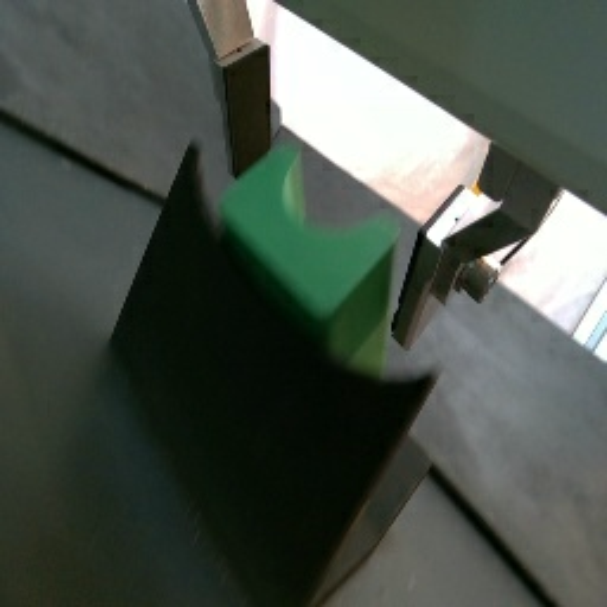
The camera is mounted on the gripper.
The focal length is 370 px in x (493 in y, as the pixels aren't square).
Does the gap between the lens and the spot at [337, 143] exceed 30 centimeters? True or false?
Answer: true
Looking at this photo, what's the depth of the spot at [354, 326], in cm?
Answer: 12.3
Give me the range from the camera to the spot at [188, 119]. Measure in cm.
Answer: 43.2
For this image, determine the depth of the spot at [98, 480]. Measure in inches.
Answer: 4.3
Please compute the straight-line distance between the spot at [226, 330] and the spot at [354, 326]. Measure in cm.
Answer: 4.5
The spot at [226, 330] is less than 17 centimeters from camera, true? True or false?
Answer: true
